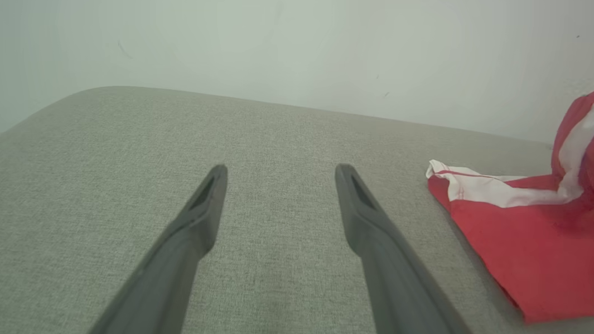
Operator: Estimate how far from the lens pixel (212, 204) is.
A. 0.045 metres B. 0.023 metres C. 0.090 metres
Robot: C.
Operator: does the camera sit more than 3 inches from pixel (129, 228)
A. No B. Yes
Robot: B.
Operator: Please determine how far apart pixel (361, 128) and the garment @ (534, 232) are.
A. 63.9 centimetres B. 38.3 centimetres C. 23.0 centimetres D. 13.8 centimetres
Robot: C.
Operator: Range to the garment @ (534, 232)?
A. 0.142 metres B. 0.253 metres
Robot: B.
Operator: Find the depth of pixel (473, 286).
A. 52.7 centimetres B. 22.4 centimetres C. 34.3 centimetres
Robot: B.
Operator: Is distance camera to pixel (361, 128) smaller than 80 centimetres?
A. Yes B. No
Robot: A.
